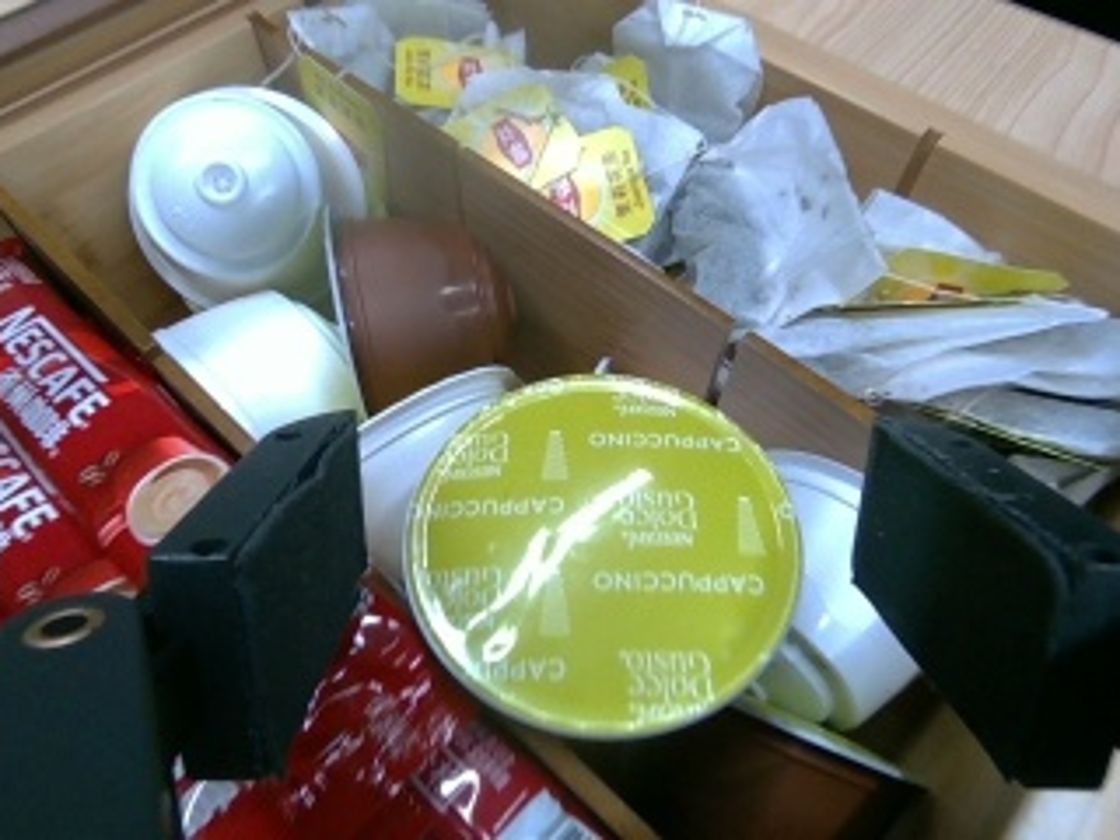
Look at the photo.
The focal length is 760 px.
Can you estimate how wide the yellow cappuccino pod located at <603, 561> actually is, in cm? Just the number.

5.1

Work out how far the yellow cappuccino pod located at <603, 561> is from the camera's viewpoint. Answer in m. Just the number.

0.097

